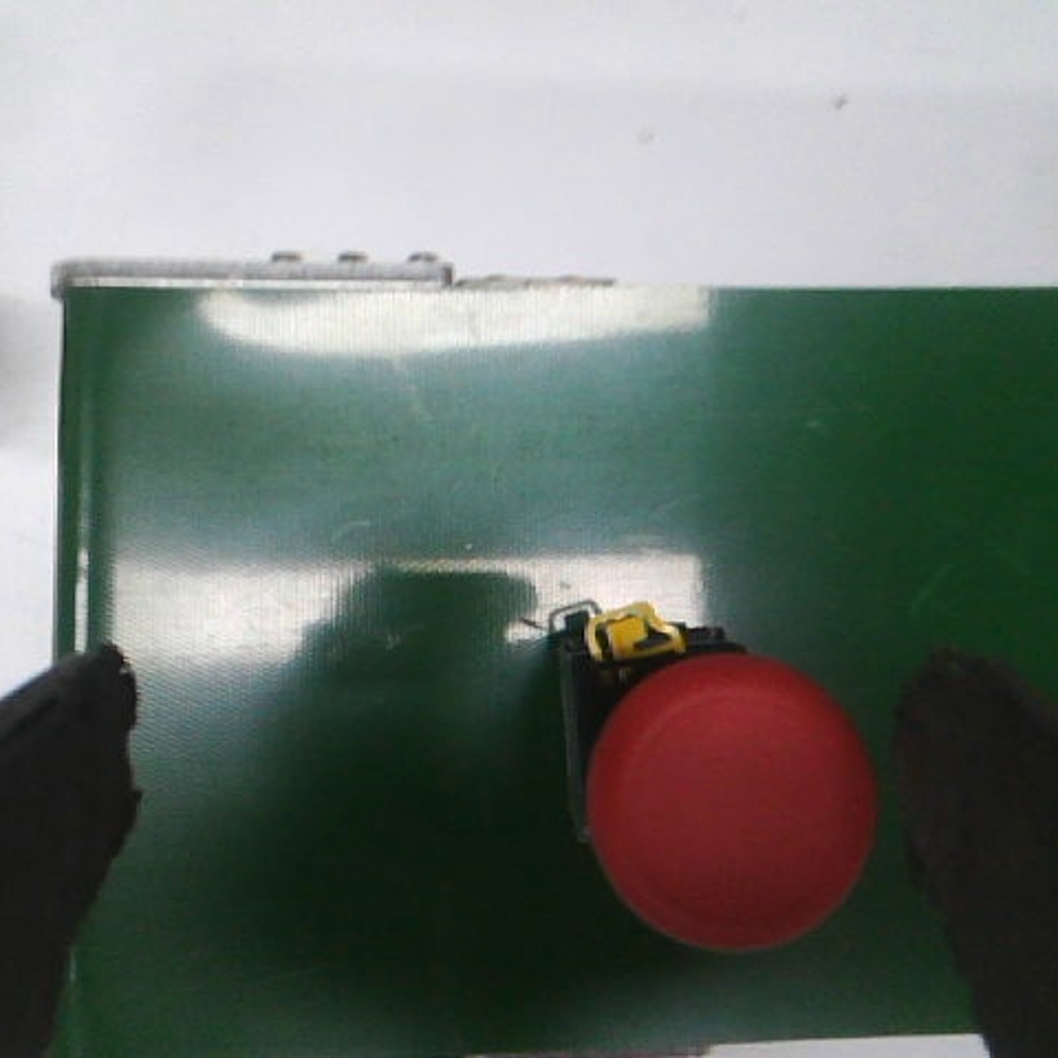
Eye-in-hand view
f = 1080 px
How wide is the red button, for grasping purposes in metres? No need to be exact. Format: JSON -> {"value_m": 0.04}
In this picture, how far from the camera is the red button in metres? No need to be exact. Format: JSON -> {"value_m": 0.14}
